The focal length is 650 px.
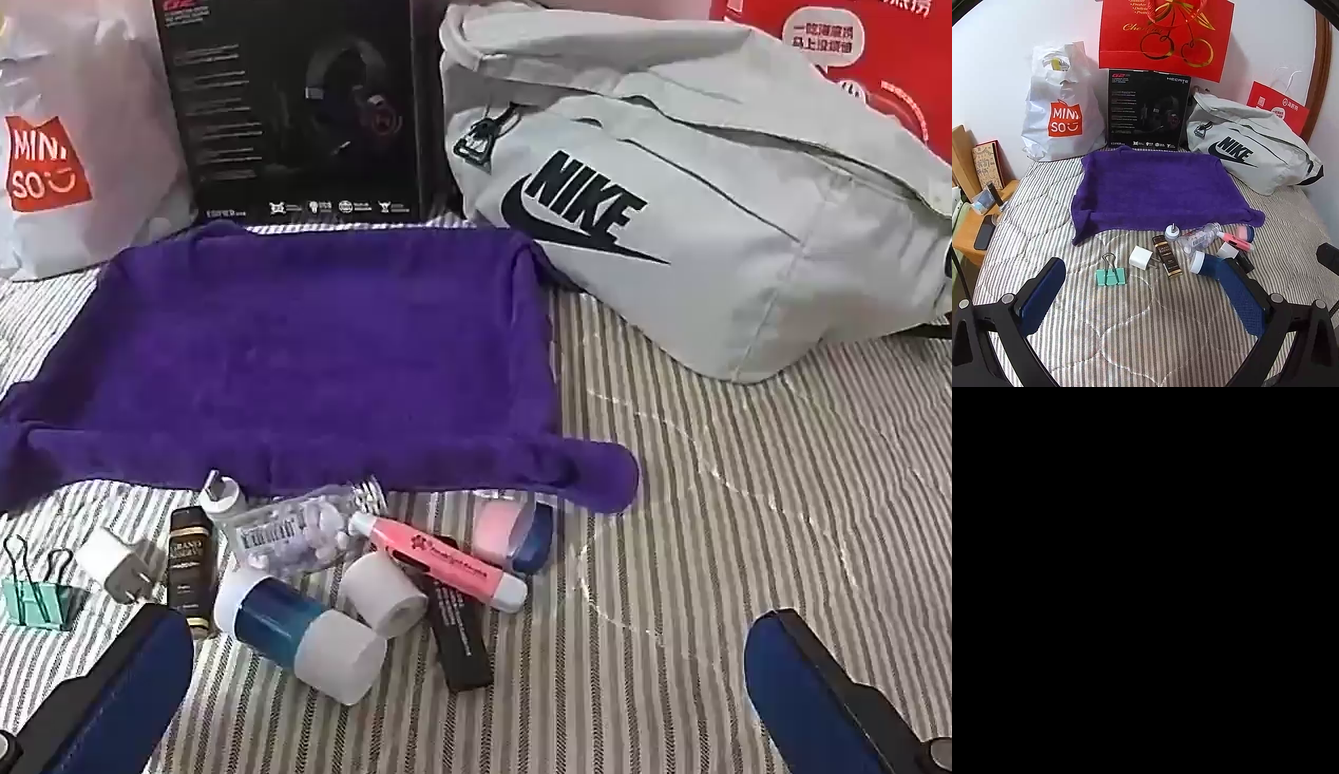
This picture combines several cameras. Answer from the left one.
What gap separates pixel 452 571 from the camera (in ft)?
0.952

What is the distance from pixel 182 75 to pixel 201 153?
0.251ft

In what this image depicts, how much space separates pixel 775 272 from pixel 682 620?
197 millimetres

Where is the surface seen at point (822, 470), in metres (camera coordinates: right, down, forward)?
(0.212, 0.048, 0.355)

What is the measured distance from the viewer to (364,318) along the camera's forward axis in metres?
0.451

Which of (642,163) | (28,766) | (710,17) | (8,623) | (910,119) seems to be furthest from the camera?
(710,17)

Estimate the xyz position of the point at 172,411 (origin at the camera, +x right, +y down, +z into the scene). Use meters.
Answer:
(-0.198, 0.014, 0.391)

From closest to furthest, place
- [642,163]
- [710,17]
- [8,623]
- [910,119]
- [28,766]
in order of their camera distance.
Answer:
[28,766] → [8,623] → [642,163] → [910,119] → [710,17]

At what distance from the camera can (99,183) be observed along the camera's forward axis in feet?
1.491

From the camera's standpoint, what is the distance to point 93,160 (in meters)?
0.437

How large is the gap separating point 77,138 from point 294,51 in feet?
0.607

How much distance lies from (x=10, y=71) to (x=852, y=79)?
0.637m

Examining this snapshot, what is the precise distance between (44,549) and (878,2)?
0.692 m

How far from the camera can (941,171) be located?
0.301m

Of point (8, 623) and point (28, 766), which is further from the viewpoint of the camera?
point (8, 623)

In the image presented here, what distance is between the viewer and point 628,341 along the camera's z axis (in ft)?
1.440

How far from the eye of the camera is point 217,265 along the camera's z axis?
0.477 metres

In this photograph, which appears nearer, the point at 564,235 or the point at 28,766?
the point at 28,766

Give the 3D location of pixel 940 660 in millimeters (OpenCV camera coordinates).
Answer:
(252, 142, 260)

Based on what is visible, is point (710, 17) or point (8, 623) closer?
point (8, 623)

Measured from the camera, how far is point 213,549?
0.321 metres

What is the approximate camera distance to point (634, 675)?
272mm

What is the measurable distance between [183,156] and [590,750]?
54.4 cm
